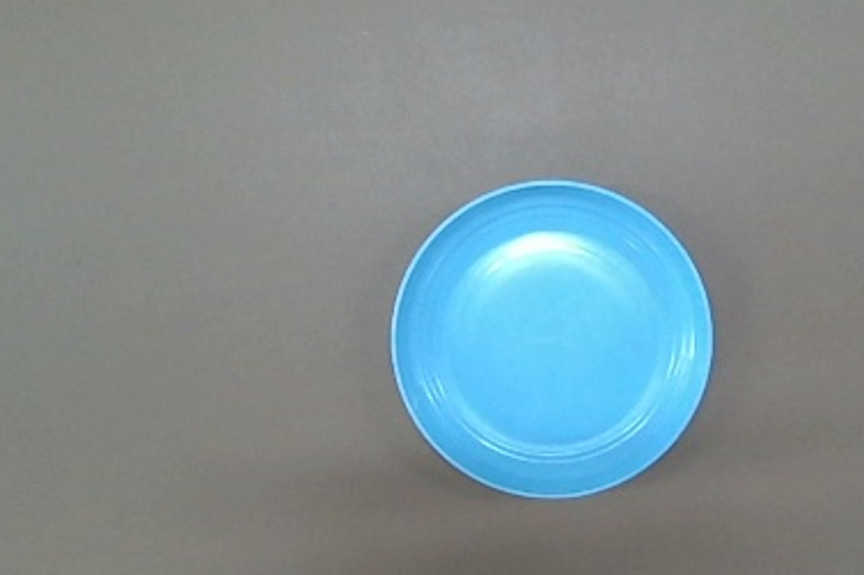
Query: Please work out how wide the blue plate seen at (553, 321) is. Answer in a sentence.
Result: It measures about 0.197 m.
Query: How far is the blue plate seen at (553, 321) from me, looking through this camera? Tell me briefly.
Result: Maybe 0.566 m.
